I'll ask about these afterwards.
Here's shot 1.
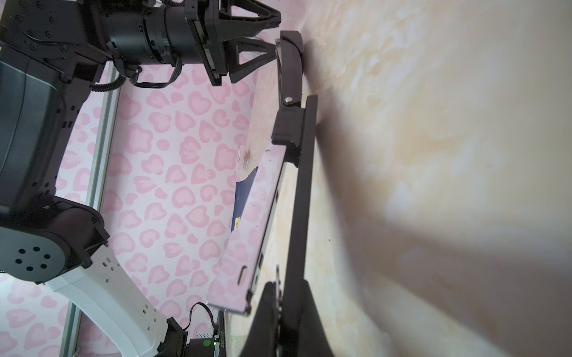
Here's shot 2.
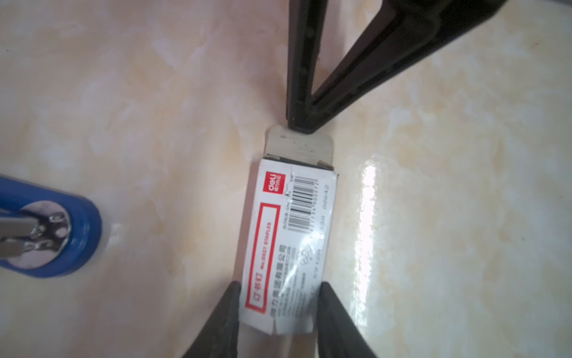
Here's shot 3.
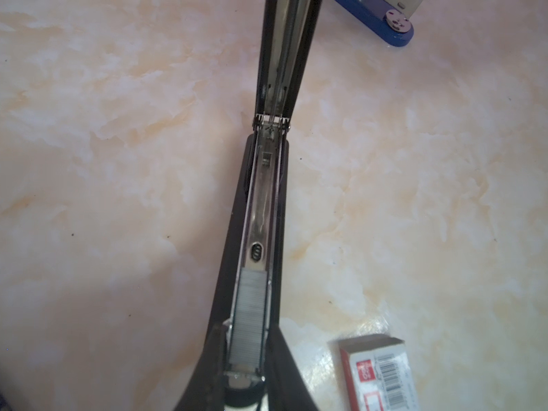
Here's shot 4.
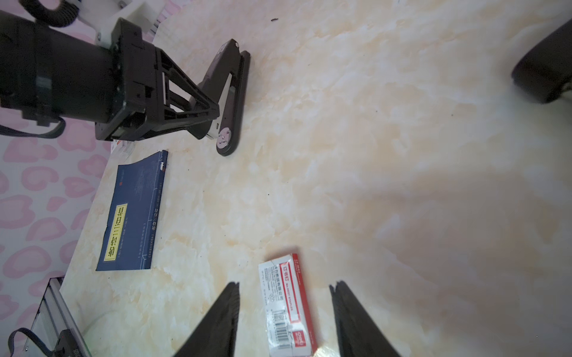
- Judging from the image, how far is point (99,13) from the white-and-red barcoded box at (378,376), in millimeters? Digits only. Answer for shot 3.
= 323
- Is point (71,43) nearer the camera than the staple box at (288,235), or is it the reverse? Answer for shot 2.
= staple box at (288,235)
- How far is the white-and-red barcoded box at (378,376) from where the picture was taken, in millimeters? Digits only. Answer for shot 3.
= 146
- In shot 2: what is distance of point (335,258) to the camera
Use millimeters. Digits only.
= 104
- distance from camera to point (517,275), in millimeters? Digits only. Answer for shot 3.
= 210
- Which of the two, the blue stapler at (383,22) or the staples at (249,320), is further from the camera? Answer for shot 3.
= blue stapler
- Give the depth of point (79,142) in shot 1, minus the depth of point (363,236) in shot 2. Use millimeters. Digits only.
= 473
